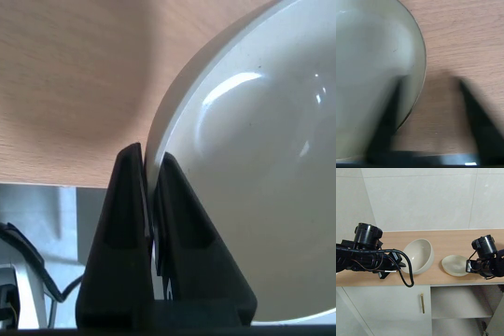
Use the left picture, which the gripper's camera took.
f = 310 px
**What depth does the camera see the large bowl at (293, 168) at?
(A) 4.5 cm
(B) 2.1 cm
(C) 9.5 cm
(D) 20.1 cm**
D

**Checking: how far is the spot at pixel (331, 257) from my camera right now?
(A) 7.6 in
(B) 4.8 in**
A

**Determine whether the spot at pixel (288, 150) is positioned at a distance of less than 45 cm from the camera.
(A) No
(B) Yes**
B

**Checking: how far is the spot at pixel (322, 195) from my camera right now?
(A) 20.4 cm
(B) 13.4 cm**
A

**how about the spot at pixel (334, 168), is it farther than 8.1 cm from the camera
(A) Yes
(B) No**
A

